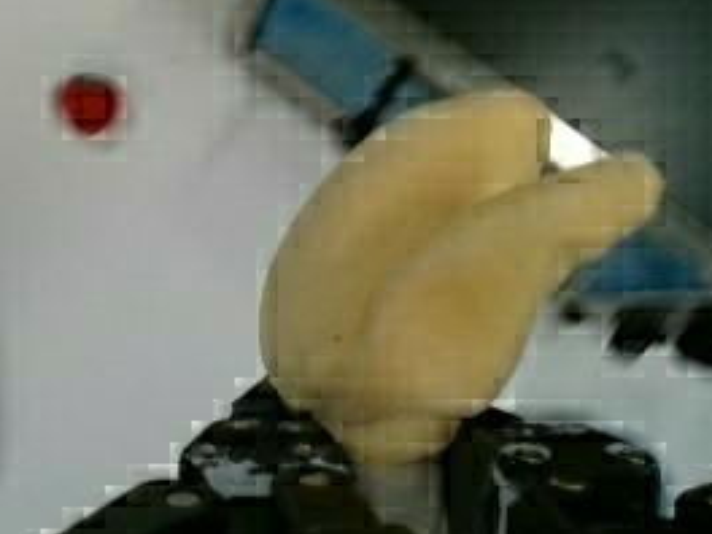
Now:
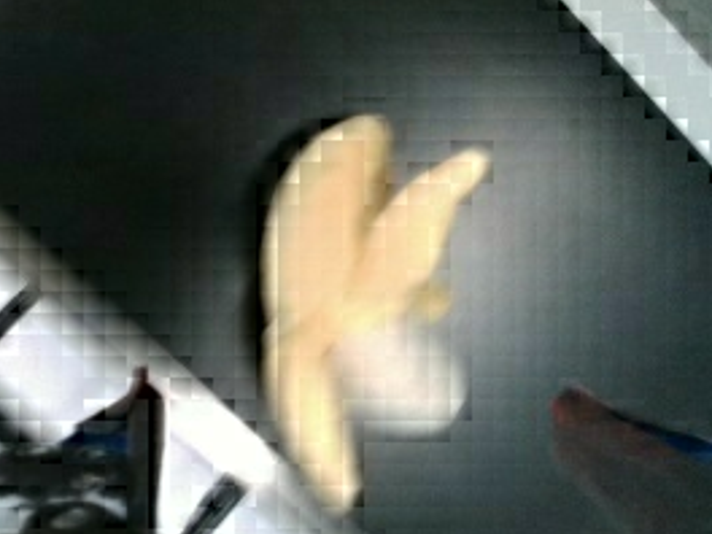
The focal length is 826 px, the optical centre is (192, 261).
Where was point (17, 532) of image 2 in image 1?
on the gripper
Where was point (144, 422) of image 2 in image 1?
on the gripper
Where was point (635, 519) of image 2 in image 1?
on the gripper
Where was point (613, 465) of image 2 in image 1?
on the gripper
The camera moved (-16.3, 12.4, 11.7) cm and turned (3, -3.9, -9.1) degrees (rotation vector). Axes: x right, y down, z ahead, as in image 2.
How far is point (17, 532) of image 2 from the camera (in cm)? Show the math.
Same point in image 1: it moves with the camera, so can't triangulate
Depth ≈ 10.2 cm
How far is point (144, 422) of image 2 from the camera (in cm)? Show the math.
Same point in image 1: it moves with the camera, so can't triangulate
Depth ≈ 13.6 cm
